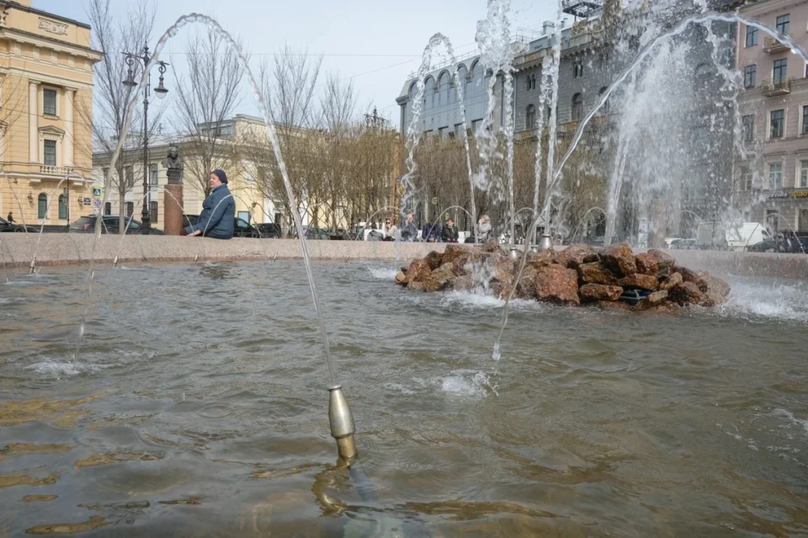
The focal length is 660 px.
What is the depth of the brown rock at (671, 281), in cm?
796.9
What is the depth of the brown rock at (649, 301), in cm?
766.4
